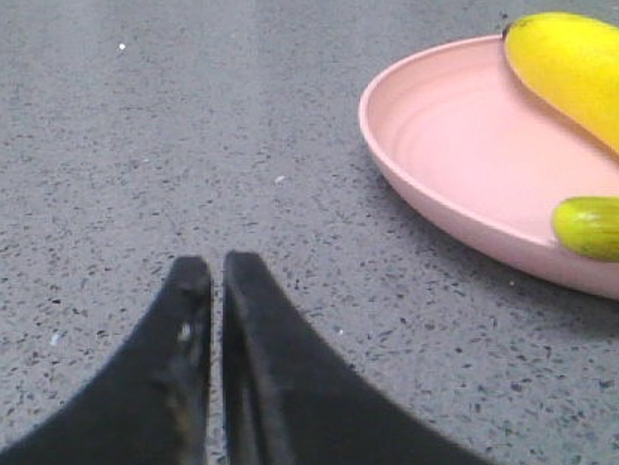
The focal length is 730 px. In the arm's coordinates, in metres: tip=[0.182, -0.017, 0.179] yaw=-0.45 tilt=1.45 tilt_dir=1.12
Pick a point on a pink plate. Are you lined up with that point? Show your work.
Pink plate: pixel (452, 141)
Where the gripper would land, going straight down: below the picture
Error right in the picture ≈ 0.109 m
Error up in the picture ≈ 0.196 m
Picture right, in the arm's axes = (cos(yaw), sin(yaw)) = (cos(-0.45), sin(-0.45)) = (0.900, -0.435)
Picture up, in the arm's axes = (-sin(yaw), cos(yaw)) = (0.435, 0.900)
Move = error right · picture right + error up · picture up = 0.109 · (0.900, -0.435) + 0.196 · (0.435, 0.900) = (0.183, 0.129) m
New position = tip + move = (0.182, -0.017) + (0.183, 0.129) = (0.365, 0.112) m
Distance to move = √(0.183² + 0.129²) = 0.224 m
Lined up (within 0.02 m)? 0.224 ≥ 0.02, so no
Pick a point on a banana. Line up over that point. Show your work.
Banana: pixel (613, 118)
Where the gripper would land, going straight down: below the picture
Error right in the picture ≈ 0.156 m
Error up in the picture ≈ 0.164 m
Picture right, in the arm's axes = (cos(yaw), sin(yaw)) = (cos(-0.45), sin(-0.45)) = (0.900, -0.435)
Picture up, in the arm's axes = (-sin(yaw), cos(yaw)) = (0.435, 0.900)
Move = error right · picture right + error up · picture up = 0.156 · (0.900, -0.435) + 0.164 · (0.435, 0.900) = (0.212, 0.080) m
New position = tip + move = (0.182, -0.017) + (0.212, 0.080) = (0.394, 0.063) m
Distance to move = √(0.212² + 0.080²) = 0.227 m
Lined up already (within 0.02 m)? 0.227 ≥ 0.02, so no
